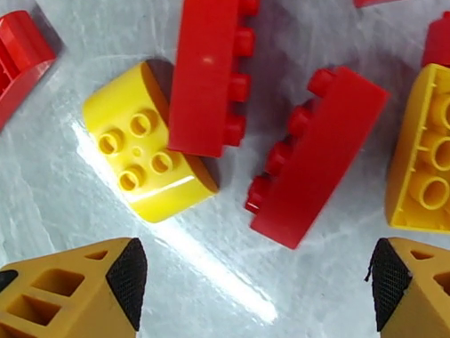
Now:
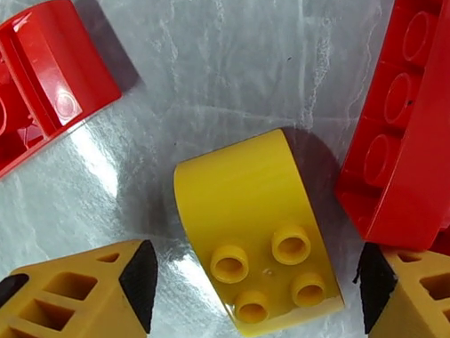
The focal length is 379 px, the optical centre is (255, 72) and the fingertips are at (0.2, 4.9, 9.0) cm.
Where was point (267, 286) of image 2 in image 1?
[132, 158]
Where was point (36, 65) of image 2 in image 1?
[8, 46]
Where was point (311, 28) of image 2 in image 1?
out of view
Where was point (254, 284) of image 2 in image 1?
[124, 157]
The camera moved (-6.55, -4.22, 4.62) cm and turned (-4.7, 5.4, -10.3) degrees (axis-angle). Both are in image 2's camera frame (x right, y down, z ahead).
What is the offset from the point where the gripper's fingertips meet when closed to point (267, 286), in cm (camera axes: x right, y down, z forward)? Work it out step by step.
In image 1: (132, 158)
Lens distortion: too large to triangulate
Estimated depth ≈ 8.5 cm
Right of the camera ≈ 0.3 cm
Down from the camera ≈ 5.5 cm
From the fingertips = (right, down, depth) − fingertips = (0.3, 5.5, 8.5) − (0.2, 4.9, 9.0) = (0.1, 0.6, -0.5) cm
Between the fingers? yes
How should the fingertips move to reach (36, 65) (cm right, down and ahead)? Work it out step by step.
In image 1: (8, 46)
Lens distortion: too large to triangulate
Estimated depth ≈ 8.1 cm
Right of the camera ≈ -5.4 cm
Down from the camera ≈ -0.2 cm
From the fingertips = (right, down, depth) − fingertips = (-5.4, -0.2, 8.1) − (0.2, 4.9, 9.0) = (-5.6, -5.1, -0.9) cm
Between the fingers? no
